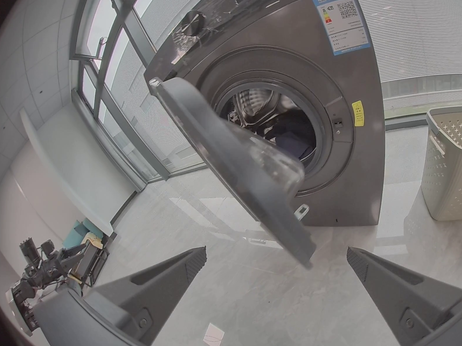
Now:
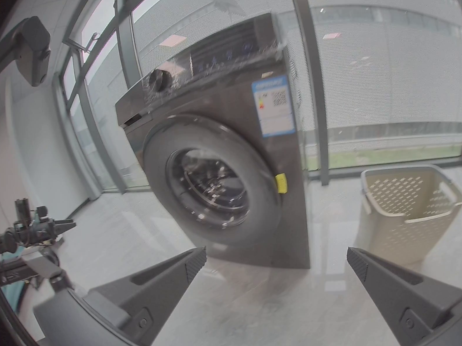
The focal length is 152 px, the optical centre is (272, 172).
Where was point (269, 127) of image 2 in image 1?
[340, 43]
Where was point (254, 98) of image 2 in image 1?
[319, 12]
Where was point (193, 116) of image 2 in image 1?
[242, 49]
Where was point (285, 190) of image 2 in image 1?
[362, 123]
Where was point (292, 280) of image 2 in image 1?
[357, 239]
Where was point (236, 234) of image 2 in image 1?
[299, 190]
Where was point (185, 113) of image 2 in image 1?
[232, 48]
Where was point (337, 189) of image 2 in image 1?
[391, 141]
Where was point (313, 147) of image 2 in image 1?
hidden
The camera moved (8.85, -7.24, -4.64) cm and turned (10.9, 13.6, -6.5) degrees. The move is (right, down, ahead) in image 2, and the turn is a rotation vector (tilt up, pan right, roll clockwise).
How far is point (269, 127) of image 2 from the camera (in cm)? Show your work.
In image 1: (340, 43)
Lens distortion: too large to triangulate
Depth by eye ≈ 30.1 cm
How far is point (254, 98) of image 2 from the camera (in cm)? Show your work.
In image 1: (319, 12)
Lens distortion: too large to triangulate
Depth by eye ≈ 27.5 cm
